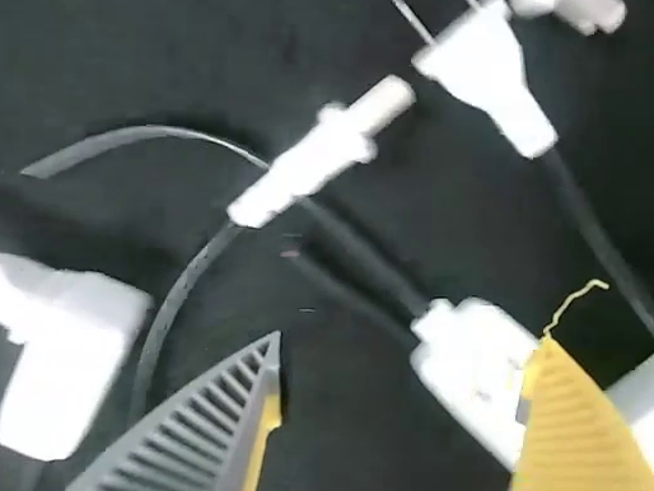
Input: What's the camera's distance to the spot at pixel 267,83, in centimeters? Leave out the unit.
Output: 14.8
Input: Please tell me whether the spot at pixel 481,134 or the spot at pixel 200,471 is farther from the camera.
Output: spot at pixel 481,134
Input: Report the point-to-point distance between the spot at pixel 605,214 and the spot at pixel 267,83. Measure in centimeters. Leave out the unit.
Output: 9.9
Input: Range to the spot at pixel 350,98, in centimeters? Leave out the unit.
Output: 15.0
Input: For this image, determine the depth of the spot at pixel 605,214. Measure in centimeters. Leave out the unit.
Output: 16.3
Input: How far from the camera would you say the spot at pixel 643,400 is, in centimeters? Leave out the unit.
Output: 17.0
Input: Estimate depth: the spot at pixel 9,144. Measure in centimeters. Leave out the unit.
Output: 15.2
